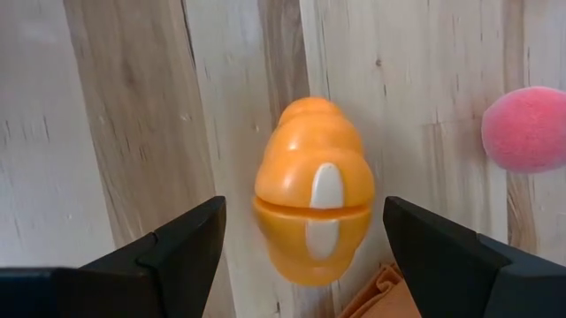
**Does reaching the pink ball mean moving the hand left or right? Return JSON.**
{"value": "right"}

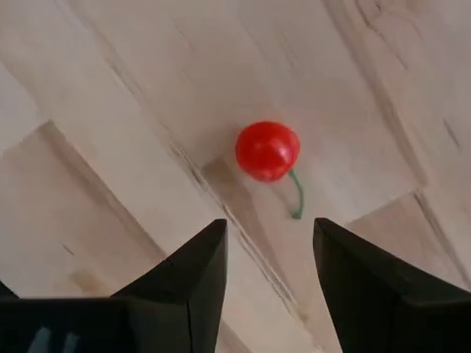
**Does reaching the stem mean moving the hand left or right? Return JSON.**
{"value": "right"}

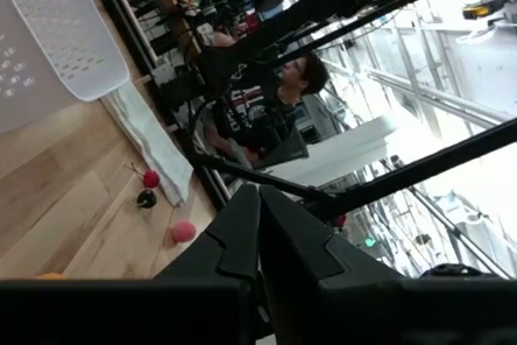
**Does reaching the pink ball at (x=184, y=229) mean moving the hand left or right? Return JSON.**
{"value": "left"}

